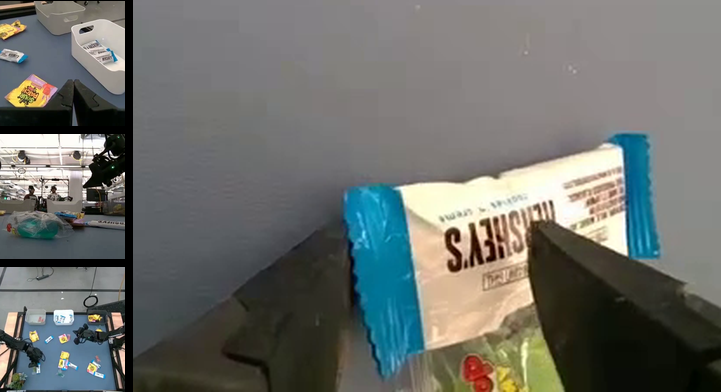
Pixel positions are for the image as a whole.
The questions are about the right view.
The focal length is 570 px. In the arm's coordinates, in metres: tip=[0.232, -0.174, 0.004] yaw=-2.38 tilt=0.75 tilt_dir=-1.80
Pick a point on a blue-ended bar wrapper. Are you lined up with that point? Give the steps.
Blue-ended bar wrapper: at (506, 248)
Spot straight below the gripper: (434, 255)
Error right in the picture ~ 0.013 m
Error up in the picture ~ 0.000 m
Picture right, in the arm's axes = (cos(yaw), sin(yaw)) = (cos(-2.38), sin(-2.38)) = (-0.724, -0.690)
Picture up, in the arm's axes = (-sin(yaw), cos(yaw)) = (0.690, -0.724)
Move = error right * picture right + error up * picture up = 0.013 * (-0.724, -0.690) + 0.000 * (0.690, -0.724) = (-0.009, -0.009) m
Goal = tip + move = (0.232, -0.174) + (-0.009, -0.009) = (0.223, -0.183) m
Distance to move = sqrt((-0.009)**2 + (-0.009)**2) = 0.013 m
Lined up (within 0.02 m)? 0.013 < 0.02, so yes
